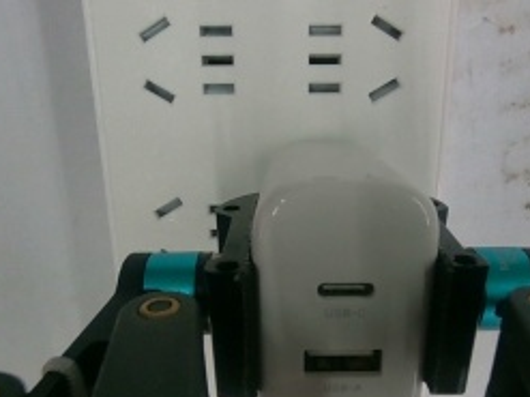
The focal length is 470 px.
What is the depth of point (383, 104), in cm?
11.2
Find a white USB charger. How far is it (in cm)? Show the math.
Location: (344, 312)
Edge pixels: (260, 297), (428, 297)
Size in the image = 428 - 260 = 168 px
Physical size: about 3.2 cm
Depth = focal length * physical size / size in the image = 470 * 3.2 / 168 = 9.0 cm
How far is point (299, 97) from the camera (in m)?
0.111
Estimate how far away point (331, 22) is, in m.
0.106
